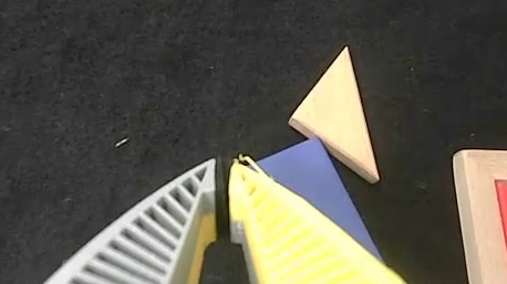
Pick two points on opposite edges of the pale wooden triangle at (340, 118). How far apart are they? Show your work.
Physical span: about 2.4 cm
Edge pixels: (296, 129), (364, 113)
Apparent span = sqrt((364 - 296)^2 + (129 - 113)^2) = 70 px
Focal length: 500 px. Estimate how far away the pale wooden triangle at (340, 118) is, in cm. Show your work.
Depth = focal length * physical span / apparent span = 500 * 2.4 / 70 = 17.1 cm
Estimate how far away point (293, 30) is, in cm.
18.9
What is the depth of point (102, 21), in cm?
18.5
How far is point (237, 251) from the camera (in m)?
0.156
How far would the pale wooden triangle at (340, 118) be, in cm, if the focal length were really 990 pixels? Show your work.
Depth = focal length * physical span / apparent span = 990 * 2.4 / 70 = 33.9 cm
